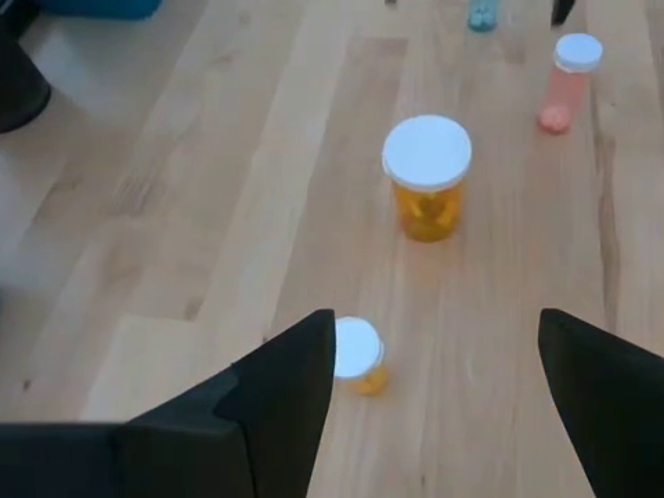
If the image were wrongly displayed as its mirror image, which way would one look from the white cap at (428, 145) to find the pink bottle at (578, 47), left or right? Answer in JSON. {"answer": "left"}
In which direction, leftward or rightward from the camera, would a sideways sweep of the white cap at (428, 145) bring it into contact with the pink bottle at (578, 47)? Answer in JSON. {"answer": "rightward"}
